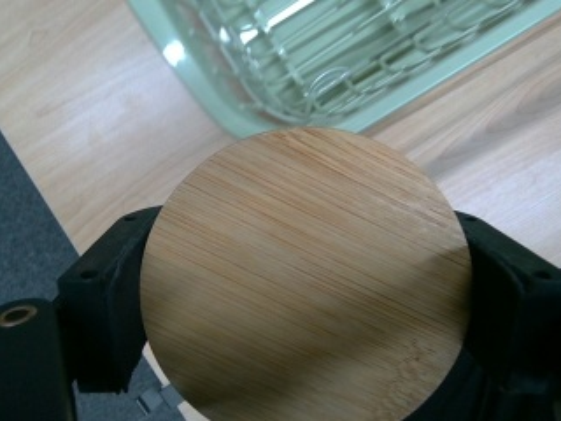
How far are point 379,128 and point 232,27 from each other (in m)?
0.151

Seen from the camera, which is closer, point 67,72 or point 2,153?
point 67,72

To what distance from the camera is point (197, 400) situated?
7.8 cm

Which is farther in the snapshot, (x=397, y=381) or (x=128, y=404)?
(x=128, y=404)

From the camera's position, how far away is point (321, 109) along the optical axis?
312 millimetres

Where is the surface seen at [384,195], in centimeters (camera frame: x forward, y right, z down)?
(7.5, 2.0, -0.3)

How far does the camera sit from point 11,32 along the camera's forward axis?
32.4 centimetres

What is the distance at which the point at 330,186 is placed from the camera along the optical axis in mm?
75

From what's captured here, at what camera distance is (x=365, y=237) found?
76mm

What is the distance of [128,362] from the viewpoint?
0.074 meters

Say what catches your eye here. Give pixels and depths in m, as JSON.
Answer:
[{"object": "round bamboo disc", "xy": [307, 272], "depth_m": 0.076}]

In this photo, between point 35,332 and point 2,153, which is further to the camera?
point 2,153

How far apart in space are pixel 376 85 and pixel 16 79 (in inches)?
12.51

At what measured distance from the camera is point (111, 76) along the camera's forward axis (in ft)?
1.079

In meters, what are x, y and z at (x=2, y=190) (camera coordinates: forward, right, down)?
(0.924, -0.713, -0.052)

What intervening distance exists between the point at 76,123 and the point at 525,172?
40.0 cm

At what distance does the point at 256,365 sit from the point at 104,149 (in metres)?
0.310

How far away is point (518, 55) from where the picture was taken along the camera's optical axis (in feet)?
1.106
